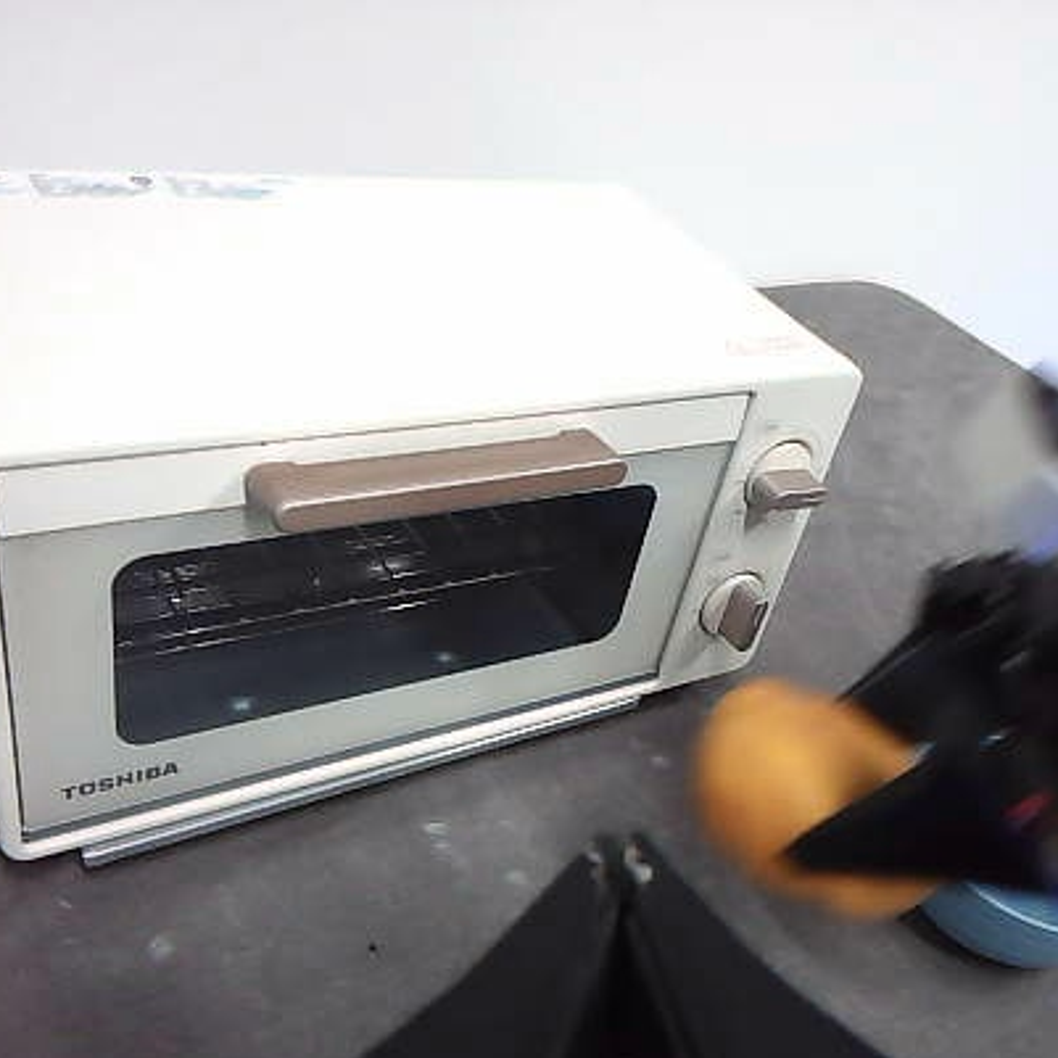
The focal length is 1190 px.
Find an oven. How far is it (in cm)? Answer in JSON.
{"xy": [339, 499], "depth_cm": 38.5}
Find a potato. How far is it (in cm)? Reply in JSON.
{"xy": [790, 787], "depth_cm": 41.0}
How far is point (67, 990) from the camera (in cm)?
44.2
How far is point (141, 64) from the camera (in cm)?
74.4
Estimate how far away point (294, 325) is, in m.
0.443
